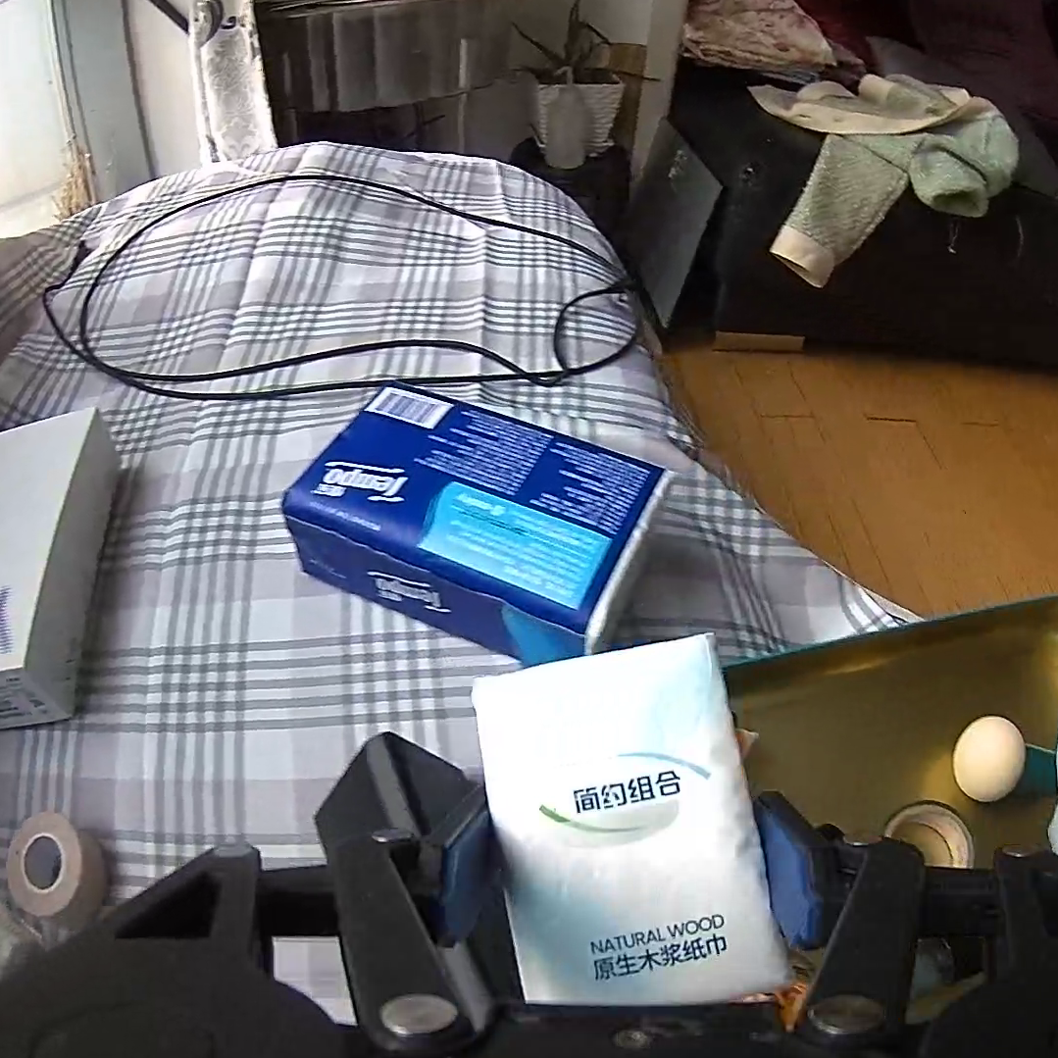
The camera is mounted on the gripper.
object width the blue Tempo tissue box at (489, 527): 10.3 cm
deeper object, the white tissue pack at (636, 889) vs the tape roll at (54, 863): The tape roll
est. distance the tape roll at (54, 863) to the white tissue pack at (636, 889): 27.8 cm
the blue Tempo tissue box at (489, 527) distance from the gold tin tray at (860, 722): 18.8 cm
